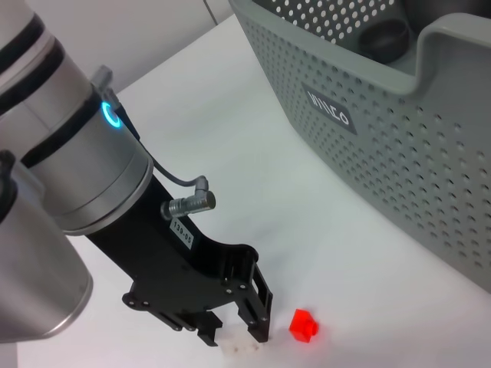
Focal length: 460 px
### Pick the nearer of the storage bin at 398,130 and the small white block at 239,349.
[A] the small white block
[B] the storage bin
B

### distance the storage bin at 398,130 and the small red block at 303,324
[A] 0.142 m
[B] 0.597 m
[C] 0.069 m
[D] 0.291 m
A

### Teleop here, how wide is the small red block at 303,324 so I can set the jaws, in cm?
1.9 cm

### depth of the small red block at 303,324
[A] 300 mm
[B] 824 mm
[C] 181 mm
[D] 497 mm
A

